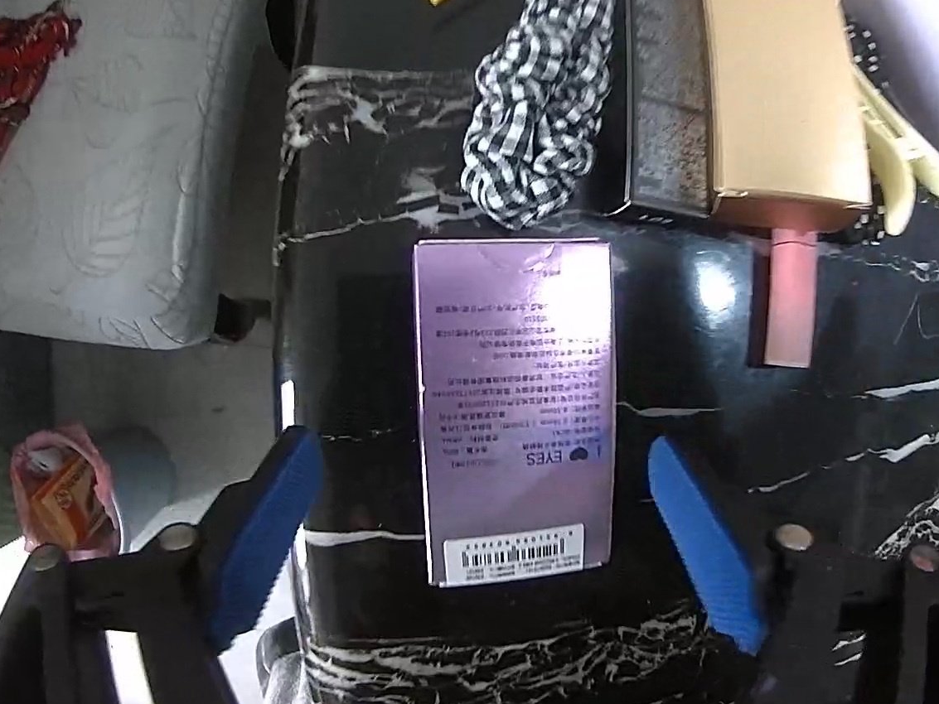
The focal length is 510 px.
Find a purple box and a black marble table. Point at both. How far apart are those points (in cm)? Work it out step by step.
Purple box: pixel (515, 407), depth ≈ 12.2 cm
Black marble table: pixel (482, 662), depth ≈ 13.4 cm
Offset across the image ≈ 9.2 cm
Depth offset = 13.4 − 12.2 = 1.2 cm
Total distance = √(offset across the image² + depth offset²) = √(9.2² + 1.2²) = 9.3 cm
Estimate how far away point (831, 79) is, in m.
0.108
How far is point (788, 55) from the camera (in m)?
0.112
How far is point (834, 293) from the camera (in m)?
0.157
